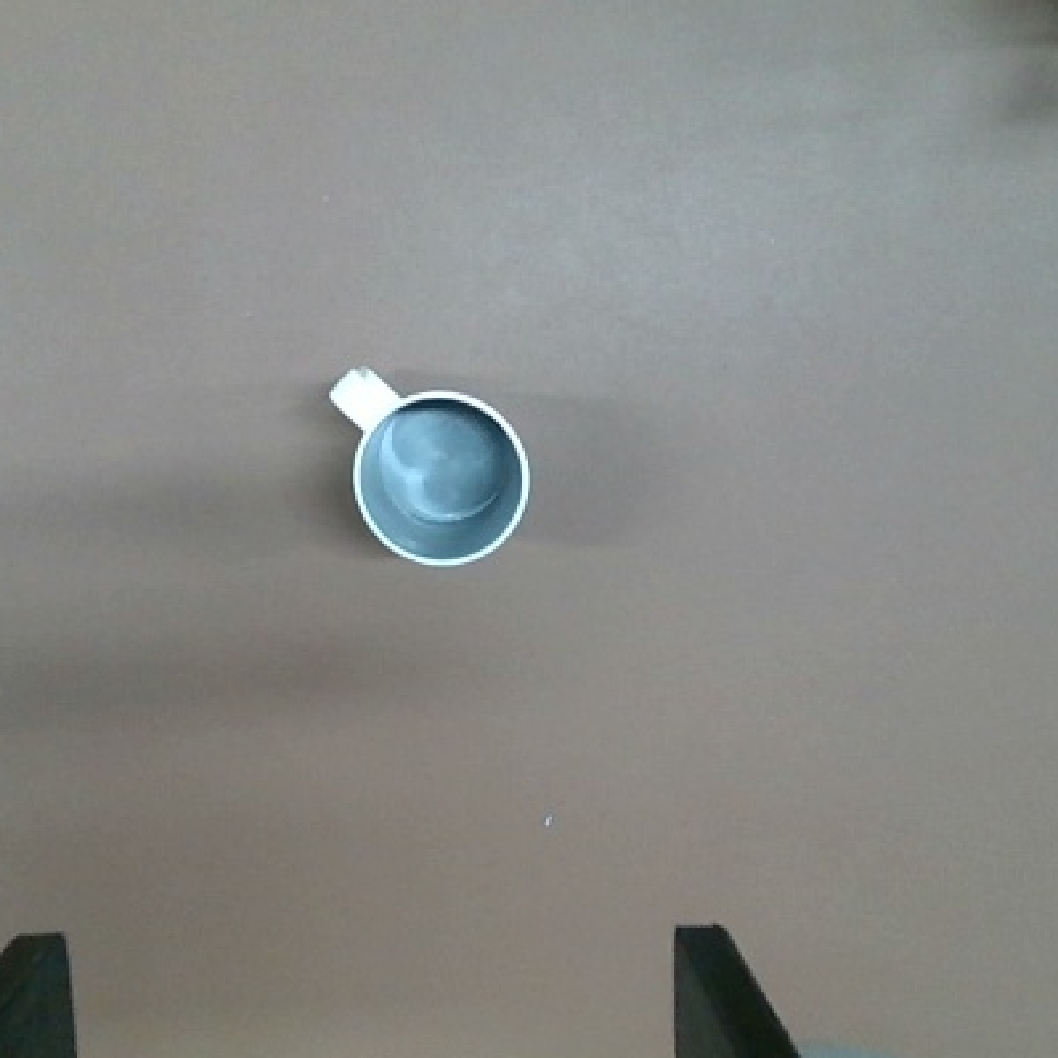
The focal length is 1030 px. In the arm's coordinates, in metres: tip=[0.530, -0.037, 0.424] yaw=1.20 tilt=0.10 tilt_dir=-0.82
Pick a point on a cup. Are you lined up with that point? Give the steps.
Cup: at (441, 460)
Going straight down, the gripper lands at: (447, 536)
Gap right in the picture ~ -0.004 m
Gap up in the picture ~ 0.036 m
Picture right, in the arm's axes = (cos(yaw), sin(yaw)) = (cos(1.20), sin(1.20)) = (0.362, 0.932)
Picture up, in the arm's axes = (-sin(yaw), cos(yaw)) = (-0.932, 0.362)
Move = gap right * picture right + gap up * picture up = -0.004 * (0.362, 0.932) + 0.036 * (-0.932, 0.362) = (-0.035, 0.009) m
Target = tip + move = (0.530, -0.037) + (-0.035, 0.009) = (0.495, -0.028) m
Length of the move = sqrt((-0.035)**2 + 0.009**2) = 0.036 m
Lined up (within 0.02 m)? 0.036 >= 0.02, so no
